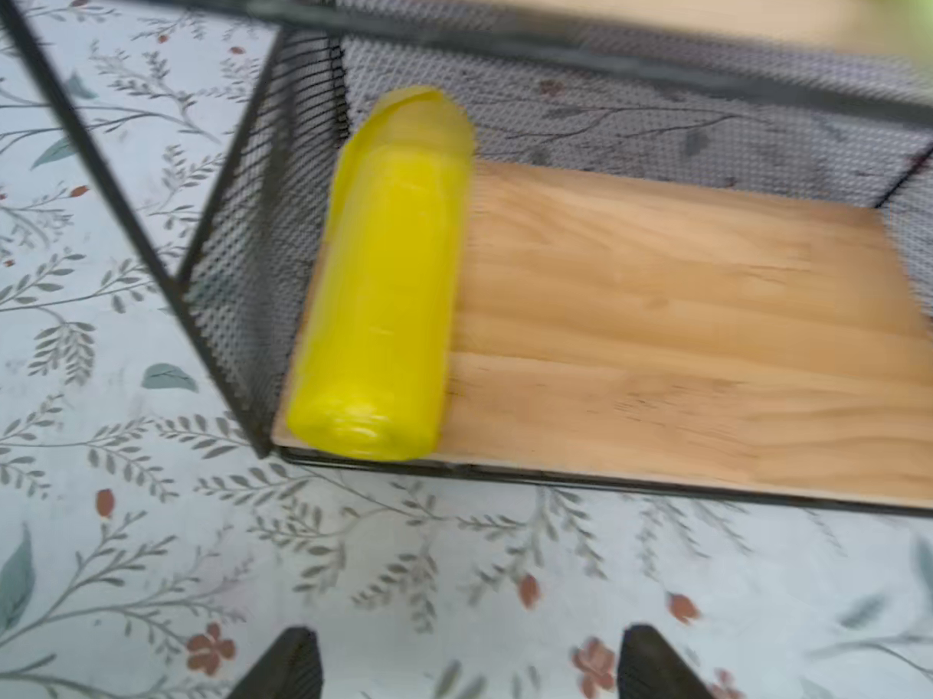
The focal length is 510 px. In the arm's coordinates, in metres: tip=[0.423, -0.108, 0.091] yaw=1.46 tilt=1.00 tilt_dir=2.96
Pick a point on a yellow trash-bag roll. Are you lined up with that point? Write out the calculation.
Yellow trash-bag roll: at (371, 368)
Spot straight below the gripper: (452, 666)
Gap right in the image: about -0.030 m
Gap up in the image: about 0.074 m
Image right, in the arm's axes = (cos(yaw), sin(yaw)) = (cos(1.46), sin(1.46)) = (0.111, 0.994)
Image up, in the arm's axes = (-sin(yaw), cos(yaw)) = (-0.994, 0.111)
Move = gap right * image right + gap up * image up = -0.030 * (0.111, 0.994) + 0.074 * (-0.994, 0.111) = (-0.077, -0.022) m
New position = tip + move = (0.423, -0.108) + (-0.077, -0.022) = (0.346, -0.130) m
Distance to move = sqrt((-0.077)^2 + (-0.022)^2) = 0.080 m
Lined up (within 0.02 m)? 0.080 >= 0.02, so no
